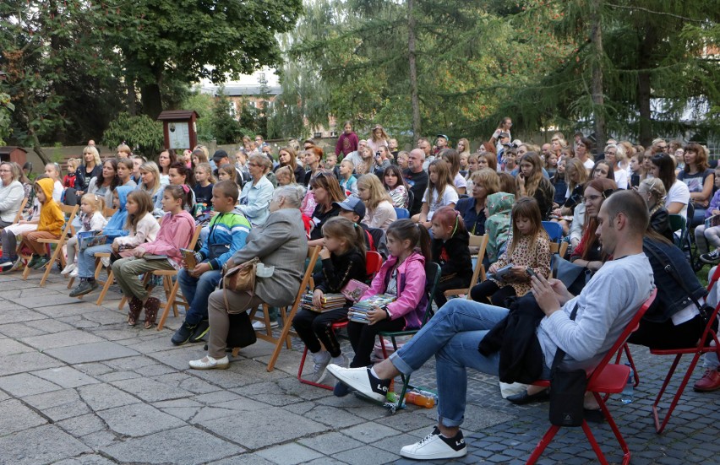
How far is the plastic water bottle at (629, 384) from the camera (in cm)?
517.2
